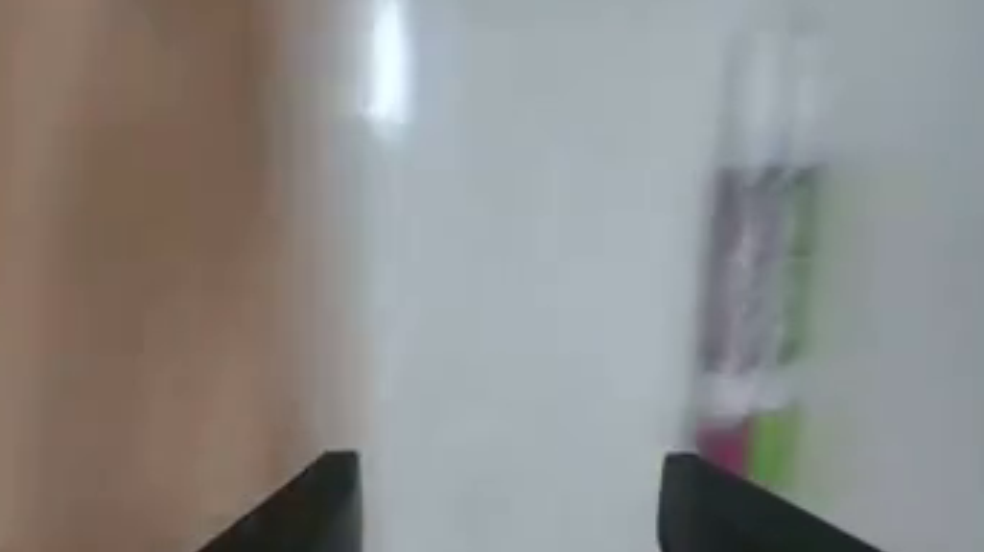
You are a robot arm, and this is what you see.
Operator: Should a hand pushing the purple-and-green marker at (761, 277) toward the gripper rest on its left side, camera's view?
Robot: No.
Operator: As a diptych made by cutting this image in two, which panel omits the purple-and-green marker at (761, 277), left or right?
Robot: Left.
